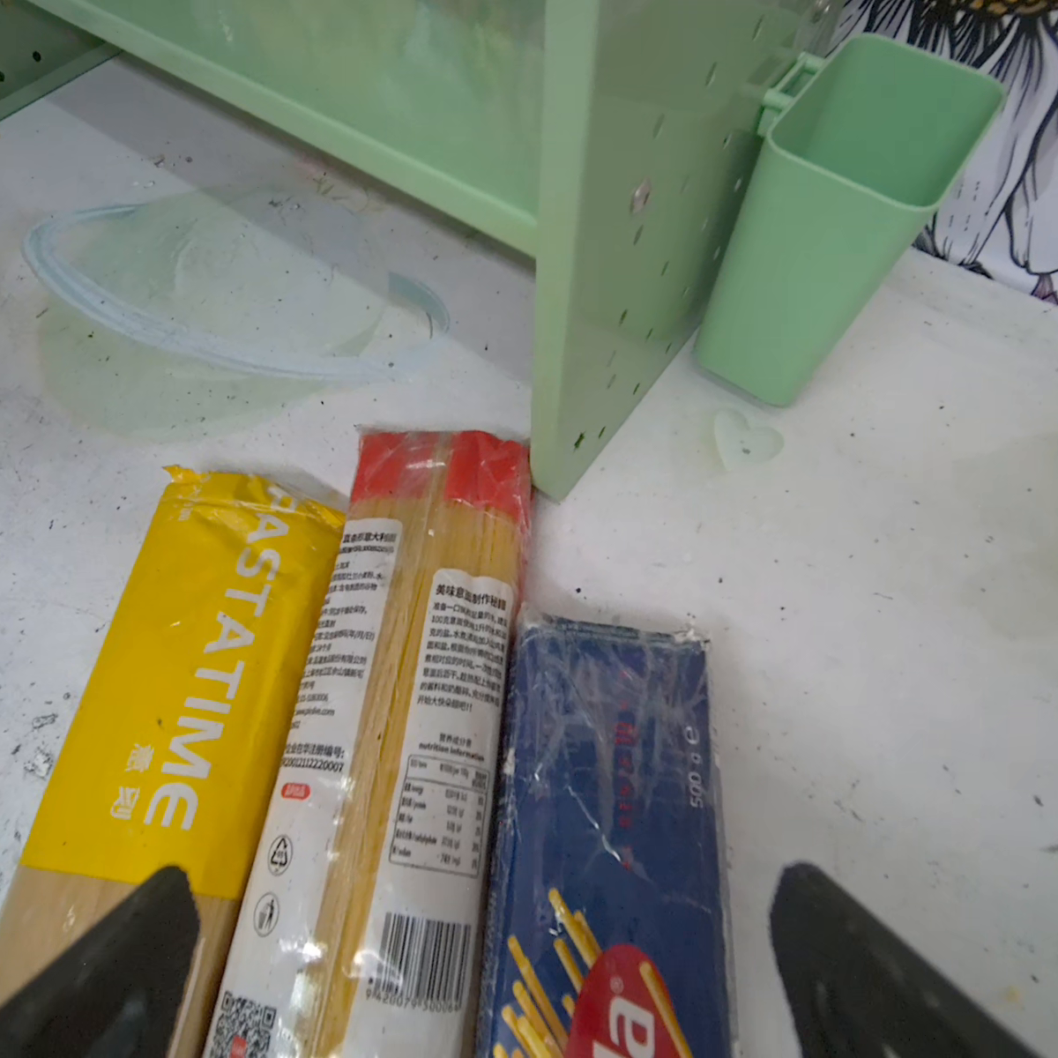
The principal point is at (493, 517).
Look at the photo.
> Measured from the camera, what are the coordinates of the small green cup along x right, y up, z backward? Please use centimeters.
(16.4, 16.5, -24.8)
